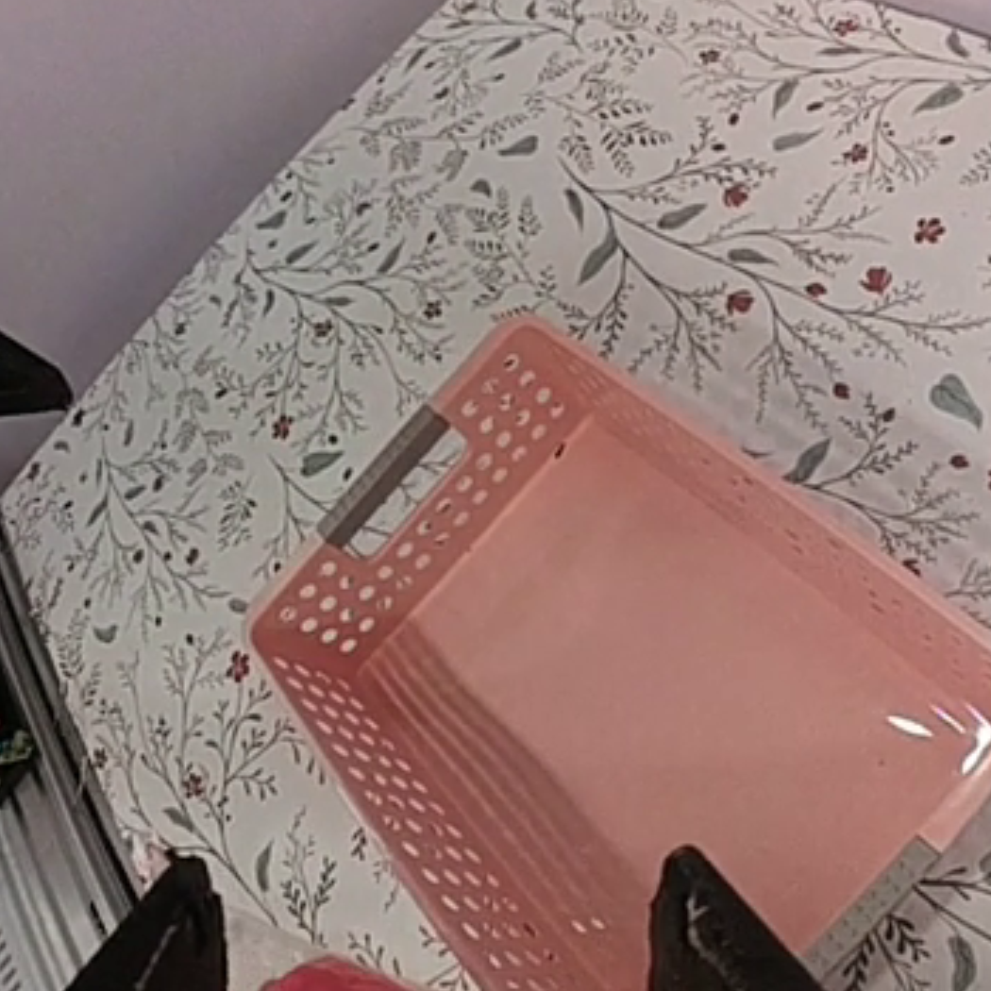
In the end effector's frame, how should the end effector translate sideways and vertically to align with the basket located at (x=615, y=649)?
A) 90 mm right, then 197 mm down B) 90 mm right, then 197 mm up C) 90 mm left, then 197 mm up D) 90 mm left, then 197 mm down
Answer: A) 90 mm right, then 197 mm down
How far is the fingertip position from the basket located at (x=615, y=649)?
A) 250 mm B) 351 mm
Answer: B) 351 mm
